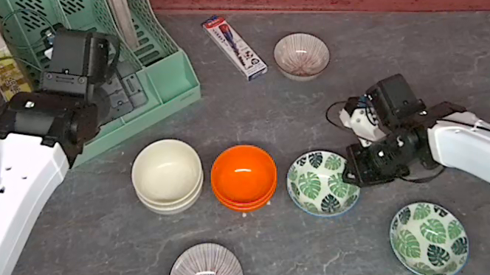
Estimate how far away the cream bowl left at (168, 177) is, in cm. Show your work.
Endpoints: (168, 137), (168, 217)
Actual size ≈ 13.1 cm
Apparent size = 217 - 137 = 80 px
Focal length ≈ 530 px
Depth = focal length * actual size / apparent size = 530 * 13.1 / 80 = 86.8 cm
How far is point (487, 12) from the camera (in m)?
1.237
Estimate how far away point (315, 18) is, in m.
1.239
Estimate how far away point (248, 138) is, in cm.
102.1
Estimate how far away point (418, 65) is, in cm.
114.8
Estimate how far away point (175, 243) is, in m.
0.896
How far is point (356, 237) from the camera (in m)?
0.906
